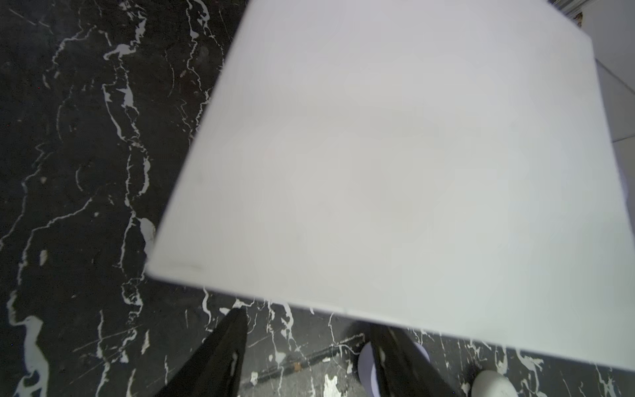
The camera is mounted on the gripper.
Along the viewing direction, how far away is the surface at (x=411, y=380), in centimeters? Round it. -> Around 7 cm.
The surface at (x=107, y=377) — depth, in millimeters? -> 136 mm from the camera.
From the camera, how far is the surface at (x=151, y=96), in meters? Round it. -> 0.18 m or so.
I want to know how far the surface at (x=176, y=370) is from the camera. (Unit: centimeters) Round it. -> It's 15 cm away.
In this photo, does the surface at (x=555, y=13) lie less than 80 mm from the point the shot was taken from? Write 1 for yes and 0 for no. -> 0
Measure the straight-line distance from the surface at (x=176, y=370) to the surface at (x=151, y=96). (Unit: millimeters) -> Roughly 190 mm in a straight line.
